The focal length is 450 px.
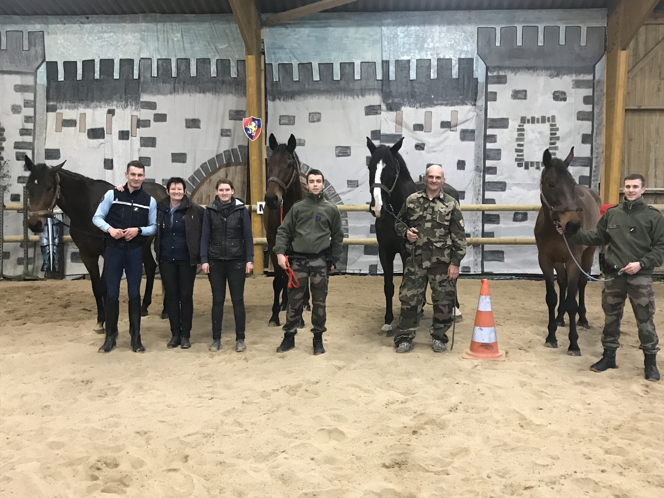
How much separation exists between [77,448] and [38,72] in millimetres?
7967

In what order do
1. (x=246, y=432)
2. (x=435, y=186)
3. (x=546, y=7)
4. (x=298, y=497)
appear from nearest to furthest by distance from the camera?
(x=298, y=497) → (x=246, y=432) → (x=435, y=186) → (x=546, y=7)

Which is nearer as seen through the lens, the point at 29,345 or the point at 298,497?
the point at 298,497

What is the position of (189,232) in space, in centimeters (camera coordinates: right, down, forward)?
(-128, -15, 407)

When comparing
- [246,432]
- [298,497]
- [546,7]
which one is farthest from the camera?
[546,7]

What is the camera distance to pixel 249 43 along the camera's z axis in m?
7.29

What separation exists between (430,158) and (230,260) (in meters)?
4.93

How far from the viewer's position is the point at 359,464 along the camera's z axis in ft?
7.55

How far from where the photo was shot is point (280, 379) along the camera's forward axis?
345 centimetres

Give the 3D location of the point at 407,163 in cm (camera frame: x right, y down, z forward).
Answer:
(132, -149, 786)

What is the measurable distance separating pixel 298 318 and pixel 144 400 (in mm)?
1433

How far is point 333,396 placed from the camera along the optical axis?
3145 millimetres

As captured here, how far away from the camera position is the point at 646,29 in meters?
7.80

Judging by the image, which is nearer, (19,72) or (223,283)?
(223,283)

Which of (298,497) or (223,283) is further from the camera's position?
(223,283)

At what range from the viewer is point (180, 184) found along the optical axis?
4.11m

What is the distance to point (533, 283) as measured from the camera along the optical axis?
292 inches

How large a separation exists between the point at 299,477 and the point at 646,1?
794 cm

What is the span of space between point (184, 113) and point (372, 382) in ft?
21.0

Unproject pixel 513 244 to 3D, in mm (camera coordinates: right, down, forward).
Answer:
(3094, -83, 7703)

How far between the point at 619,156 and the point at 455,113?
274cm

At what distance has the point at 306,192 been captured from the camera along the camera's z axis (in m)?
4.66

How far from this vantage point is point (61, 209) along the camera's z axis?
178 inches
